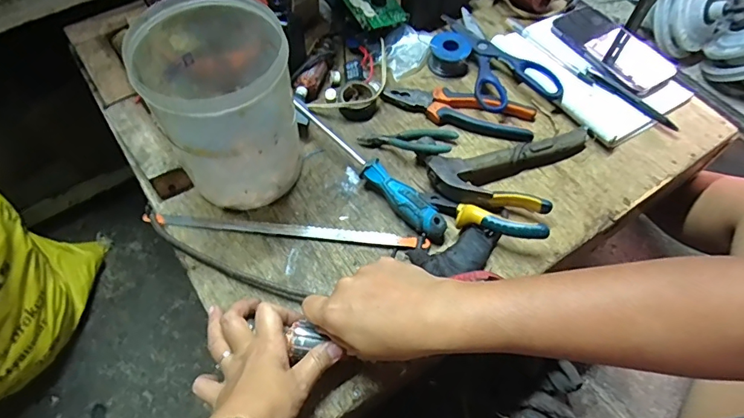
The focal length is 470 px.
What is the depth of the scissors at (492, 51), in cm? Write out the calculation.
Edges: (443, 20), (559, 80)
Real size across the view ~ 17.4 cm
Size in the image = sqrt((559 - 443)**2 + (80 - 20)**2) = 131 px
Distance from the camera = focal length * real size / size in the image = 470 * 17.4 / 131 = 62.4 cm
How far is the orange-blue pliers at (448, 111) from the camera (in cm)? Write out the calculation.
Edges: (383, 98), (532, 132)
Real size across the view ~ 19.1 cm
Size in the image = sqrt((532 - 383)**2 + (132 - 98)**2) = 153 px
Distance from the camera = focal length * real size / size in the image = 470 * 19.1 / 153 = 58.7 cm
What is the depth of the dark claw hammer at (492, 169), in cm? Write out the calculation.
Edges: (427, 176), (586, 145)
Real size across the view ~ 18.7 cm
Size in the image = sqrt((586 - 427)**2 + (176 - 145)**2) = 162 px
Distance from the camera = focal length * real size / size in the image = 470 * 18.7 / 162 = 54.3 cm
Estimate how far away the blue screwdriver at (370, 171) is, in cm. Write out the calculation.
Edges: (293, 101), (444, 237)
Real size across the view ~ 22.9 cm
Size in the image = sqrt((444 - 293)**2 + (237 - 101)**2) = 203 px
Distance from the camera = focal length * real size / size in the image = 470 * 22.9 / 203 = 53.0 cm
